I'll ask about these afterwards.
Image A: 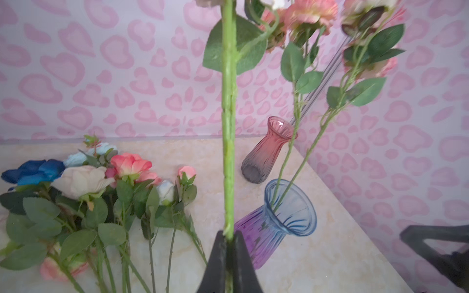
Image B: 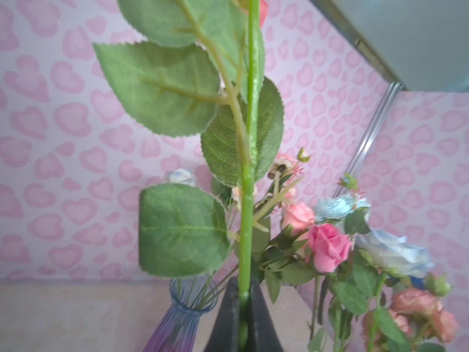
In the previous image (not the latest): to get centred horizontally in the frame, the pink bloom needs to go right.
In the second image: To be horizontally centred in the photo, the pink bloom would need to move left.
